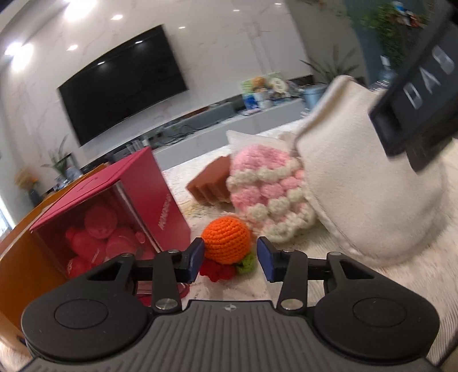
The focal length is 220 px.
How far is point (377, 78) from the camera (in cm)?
174.6
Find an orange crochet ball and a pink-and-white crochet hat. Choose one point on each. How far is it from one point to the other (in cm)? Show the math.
Orange crochet ball: pixel (226, 237), depth ≈ 14.4 cm
Pink-and-white crochet hat: pixel (264, 181), depth ≈ 18.7 cm
Offset in the image plane ≈ 5.1 cm
Depth offset = 18.7 - 14.4 = 4.3 cm
Straight-line distance = √(offset in the image plane² + depth offset²) = √(5.1² + 4.3²) = 6.7 cm
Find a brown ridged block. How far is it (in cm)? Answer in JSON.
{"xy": [209, 189], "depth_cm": 25.9}
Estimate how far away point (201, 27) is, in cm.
144.3
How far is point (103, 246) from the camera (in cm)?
13.8
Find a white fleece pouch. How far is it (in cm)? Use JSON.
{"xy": [382, 209], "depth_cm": 13.1}
